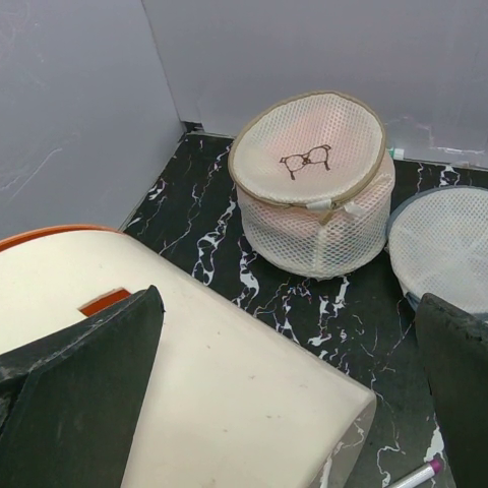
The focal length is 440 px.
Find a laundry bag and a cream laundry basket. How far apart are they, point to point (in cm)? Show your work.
Laundry bag: at (484, 253), depth ≈ 44.3 cm
Cream laundry basket: at (310, 162), depth ≈ 46.3 cm
Gap in the image plane ≈ 20.0 cm
Depth gap = 46.3 - 44.3 = 2.0 cm
Distance = sqrt(gap in the image plane^2 + depth gap^2) = sqrt(20.0^2 + 2.0^2) = 20.1 cm
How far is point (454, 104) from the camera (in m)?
0.540
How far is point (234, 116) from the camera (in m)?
0.645
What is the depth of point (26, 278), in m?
0.187
